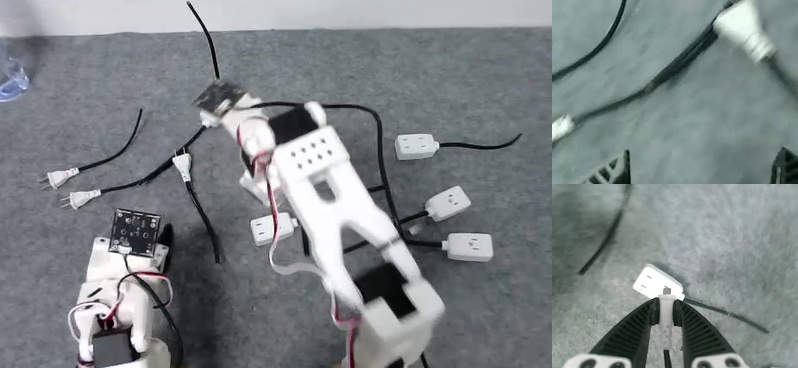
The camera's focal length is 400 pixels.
From the viewpoint of this photo, the grey mat at x=656, y=177 is 200mm away.
Of the spot at x=761, y=93 and the spot at x=586, y=42, the lower depth value goes to the spot at x=761, y=93.
The spot at x=772, y=78 is at a depth of 212mm.
From where the picture was taken, the spot at x=688, y=54 is about 234mm away.
